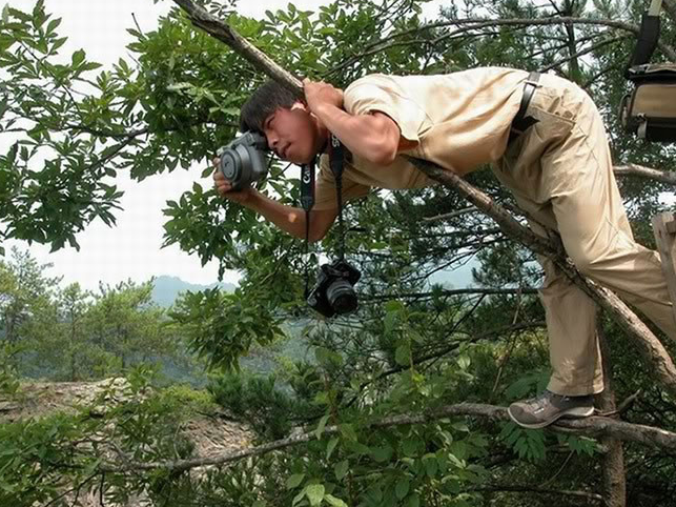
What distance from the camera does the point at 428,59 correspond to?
3.77m

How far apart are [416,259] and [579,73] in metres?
1.55

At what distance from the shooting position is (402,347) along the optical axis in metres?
2.06

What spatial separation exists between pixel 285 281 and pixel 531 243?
1.60 meters

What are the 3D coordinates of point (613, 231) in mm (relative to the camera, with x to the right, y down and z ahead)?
(651, -51, 1718)

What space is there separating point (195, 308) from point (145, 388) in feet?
1.65

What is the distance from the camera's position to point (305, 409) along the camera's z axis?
4.69 m

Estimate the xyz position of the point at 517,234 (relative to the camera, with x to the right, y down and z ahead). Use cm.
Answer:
(44, -5, 179)

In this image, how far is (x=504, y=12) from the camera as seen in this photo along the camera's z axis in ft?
15.8

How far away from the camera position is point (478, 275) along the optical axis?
5075 mm

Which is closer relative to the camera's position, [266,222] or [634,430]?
[634,430]

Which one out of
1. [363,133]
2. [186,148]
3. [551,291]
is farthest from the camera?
[186,148]

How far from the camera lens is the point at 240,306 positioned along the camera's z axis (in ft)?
10.2

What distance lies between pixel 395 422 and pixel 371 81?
0.98 metres

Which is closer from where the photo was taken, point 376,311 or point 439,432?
point 439,432

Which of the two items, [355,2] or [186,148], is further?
[355,2]

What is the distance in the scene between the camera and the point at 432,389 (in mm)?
2095

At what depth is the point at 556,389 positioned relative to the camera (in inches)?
79.1

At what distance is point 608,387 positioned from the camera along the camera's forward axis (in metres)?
3.61

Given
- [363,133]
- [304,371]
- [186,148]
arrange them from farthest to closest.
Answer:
[186,148], [304,371], [363,133]

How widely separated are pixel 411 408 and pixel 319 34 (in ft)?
6.42

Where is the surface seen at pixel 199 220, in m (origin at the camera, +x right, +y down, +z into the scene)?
(-0.56, -0.13, 2.93)

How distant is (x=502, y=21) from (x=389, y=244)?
4.18 ft
